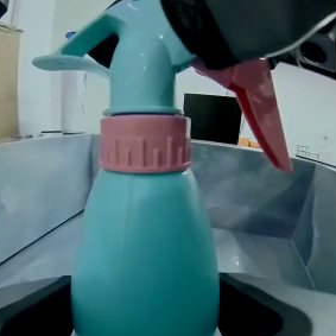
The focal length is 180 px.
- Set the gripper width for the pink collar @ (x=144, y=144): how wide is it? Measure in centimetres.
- 2.3 cm
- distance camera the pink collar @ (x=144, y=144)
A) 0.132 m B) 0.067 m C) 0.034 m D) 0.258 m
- B
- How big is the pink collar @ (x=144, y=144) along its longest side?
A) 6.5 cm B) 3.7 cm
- B
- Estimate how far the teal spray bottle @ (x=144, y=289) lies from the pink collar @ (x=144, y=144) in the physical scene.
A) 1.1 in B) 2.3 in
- B
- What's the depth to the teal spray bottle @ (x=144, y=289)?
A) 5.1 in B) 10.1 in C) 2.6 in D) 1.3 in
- C
